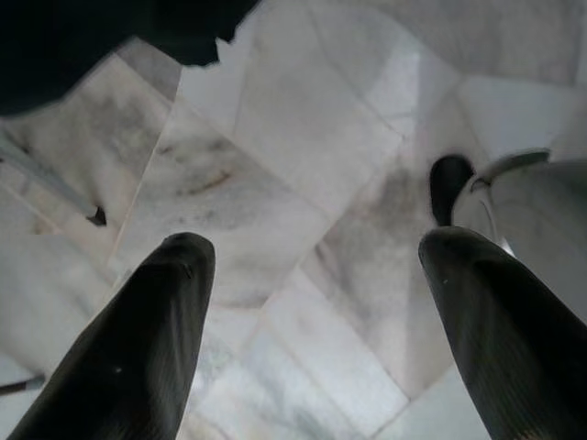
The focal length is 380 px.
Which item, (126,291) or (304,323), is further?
(304,323)

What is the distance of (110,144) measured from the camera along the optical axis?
2.234 feet

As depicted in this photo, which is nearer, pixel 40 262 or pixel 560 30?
pixel 560 30

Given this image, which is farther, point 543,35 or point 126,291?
point 543,35

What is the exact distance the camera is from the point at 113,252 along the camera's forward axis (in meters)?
0.712

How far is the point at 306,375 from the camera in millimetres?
680

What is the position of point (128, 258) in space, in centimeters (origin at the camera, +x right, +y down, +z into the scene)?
(-32.3, 7.6, 70.8)

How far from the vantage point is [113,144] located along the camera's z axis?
680 millimetres

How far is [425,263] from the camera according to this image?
0.328ft

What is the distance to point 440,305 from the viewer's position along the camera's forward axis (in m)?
0.091

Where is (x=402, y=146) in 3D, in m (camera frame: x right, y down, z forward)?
(0.164, -0.116, 0.598)

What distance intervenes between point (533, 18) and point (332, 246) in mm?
450

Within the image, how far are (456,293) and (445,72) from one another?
1.893 ft

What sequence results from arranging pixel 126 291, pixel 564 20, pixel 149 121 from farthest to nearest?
pixel 149 121, pixel 564 20, pixel 126 291

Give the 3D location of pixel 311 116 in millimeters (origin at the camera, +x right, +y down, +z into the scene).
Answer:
(20, -167, 614)

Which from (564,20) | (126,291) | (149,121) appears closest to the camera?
(126,291)

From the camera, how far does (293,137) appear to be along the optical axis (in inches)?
24.56

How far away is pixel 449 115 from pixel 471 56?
0.294ft

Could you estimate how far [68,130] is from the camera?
0.691 m

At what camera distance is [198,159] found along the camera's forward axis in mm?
657

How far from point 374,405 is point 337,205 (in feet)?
1.193

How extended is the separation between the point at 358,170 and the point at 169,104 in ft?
1.137

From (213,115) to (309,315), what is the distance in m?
0.385
